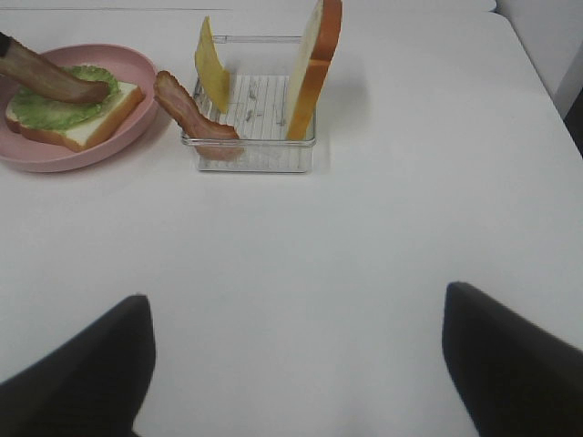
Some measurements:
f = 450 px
Query: Distance of the plate near (55, 157) relative to point (291, 349)?
Result: Somewhere around 33cm.
Query: How far would I have to move to get from point (42, 33) to point (118, 398) in a straight line?
Result: Straight line: 70cm.
Query: Of point (118, 398) and the plate near (55, 157), which is a longer way from the camera?
Result: The plate near (55, 157) is further away.
